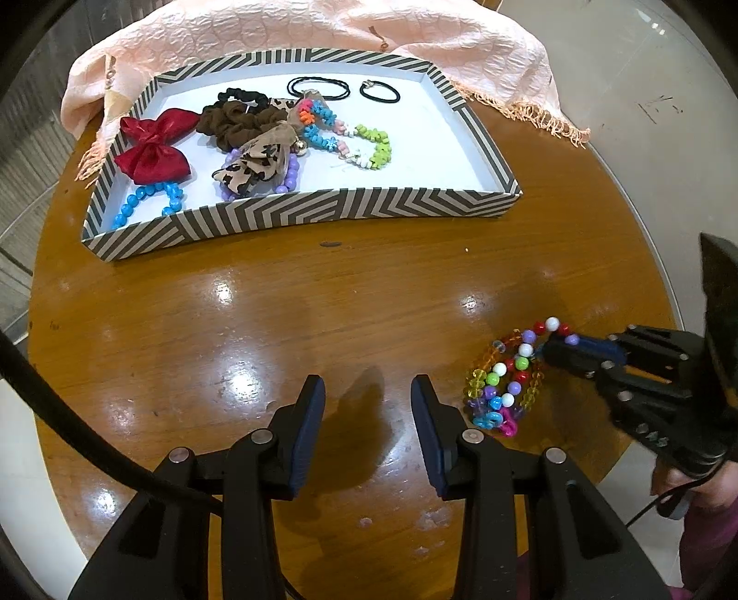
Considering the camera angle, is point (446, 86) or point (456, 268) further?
point (446, 86)

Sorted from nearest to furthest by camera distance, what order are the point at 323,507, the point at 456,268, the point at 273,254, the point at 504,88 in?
the point at 323,507 < the point at 273,254 < the point at 456,268 < the point at 504,88

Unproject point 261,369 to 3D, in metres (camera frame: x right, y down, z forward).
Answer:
(-0.062, 0.034, 0.151)

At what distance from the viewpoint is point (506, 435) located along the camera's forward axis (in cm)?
16.2

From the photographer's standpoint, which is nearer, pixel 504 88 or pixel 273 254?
pixel 273 254

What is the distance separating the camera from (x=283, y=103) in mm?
207

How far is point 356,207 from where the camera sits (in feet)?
0.571

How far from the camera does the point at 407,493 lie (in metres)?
0.145

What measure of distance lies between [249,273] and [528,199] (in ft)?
0.892

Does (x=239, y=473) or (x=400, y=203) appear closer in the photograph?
(x=239, y=473)

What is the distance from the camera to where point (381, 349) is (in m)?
0.169

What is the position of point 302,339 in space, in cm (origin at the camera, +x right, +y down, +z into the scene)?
(-3.9, 1.7, 16.2)

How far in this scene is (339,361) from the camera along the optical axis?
0.162 metres

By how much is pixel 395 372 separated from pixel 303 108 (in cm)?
20.7

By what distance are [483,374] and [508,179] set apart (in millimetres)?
160

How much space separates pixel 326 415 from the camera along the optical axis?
151 mm

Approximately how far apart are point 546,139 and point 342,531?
527mm

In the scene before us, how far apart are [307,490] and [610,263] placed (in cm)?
39.7

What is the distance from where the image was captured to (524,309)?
201 millimetres

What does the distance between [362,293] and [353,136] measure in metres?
0.147

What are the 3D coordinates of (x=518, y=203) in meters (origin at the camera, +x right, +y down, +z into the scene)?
(0.148, -0.106, 0.240)

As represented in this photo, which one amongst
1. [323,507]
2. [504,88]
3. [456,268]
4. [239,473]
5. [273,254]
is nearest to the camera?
[239,473]

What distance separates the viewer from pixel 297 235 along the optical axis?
0.592 feet
